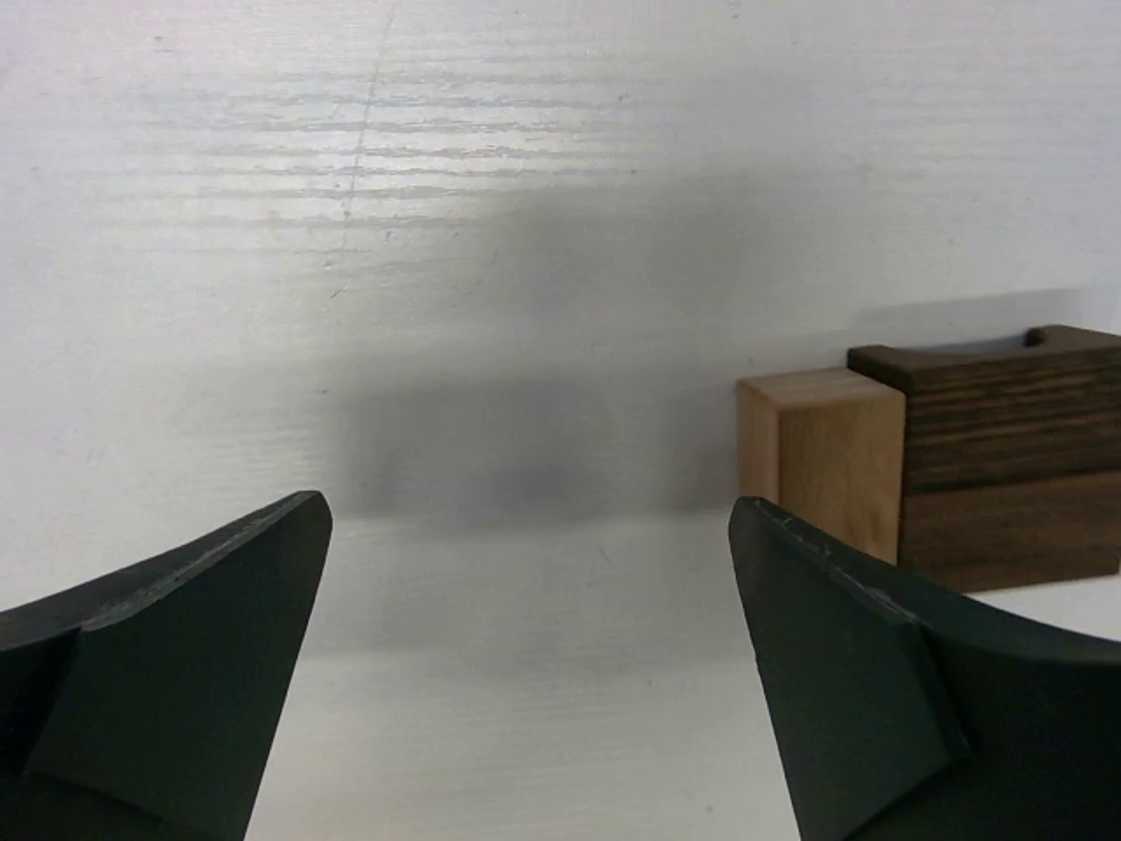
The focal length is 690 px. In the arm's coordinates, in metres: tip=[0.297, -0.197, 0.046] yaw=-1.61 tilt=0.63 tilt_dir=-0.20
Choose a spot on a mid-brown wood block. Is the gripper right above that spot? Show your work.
Mid-brown wood block: at (1013, 433)
Going straight down, the gripper lands at: (520, 466)
Offset right in the picture: about 0.111 m
Offset up in the picture: about 0.014 m
Picture right, in the arm's axes = (cos(yaw), sin(yaw)) = (cos(-1.61), sin(-1.61)) = (-0.039, -0.999)
Picture up, in the arm's axes = (-sin(yaw), cos(yaw)) = (0.999, -0.039)
Move = offset right * picture right + offset up * picture up = 0.111 * (-0.039, -0.999) + 0.014 * (0.999, -0.039) = (0.010, -0.111) m
New position = tip + move = (0.297, -0.197) + (0.010, -0.111) = (0.307, -0.308) m
Length of the move = sqrt(0.010^2 + (-0.111)^2) = 0.111 m
Lined up (within 0.02 m)? 0.111 >= 0.02, so no
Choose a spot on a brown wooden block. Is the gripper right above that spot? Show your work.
Brown wooden block: at (818, 430)
Going straight down, the gripper lands at: (520, 466)
Offset right in the picture: about 0.064 m
Offset up in the picture: about 0.017 m
Picture right, in the arm's axes = (cos(yaw), sin(yaw)) = (cos(-1.61), sin(-1.61)) = (-0.039, -0.999)
Picture up, in the arm's axes = (-sin(yaw), cos(yaw)) = (0.999, -0.039)
Move = offset right * picture right + offset up * picture up = 0.064 * (-0.039, -0.999) + 0.017 * (0.999, -0.039) = (0.014, -0.065) m
New position = tip + move = (0.297, -0.197) + (0.014, -0.065) = (0.311, -0.262) m
Length of the move = sqrt(0.014^2 + (-0.065)^2) = 0.066 m
Lined up (within 0.02 m)? 0.066 >= 0.02, so no
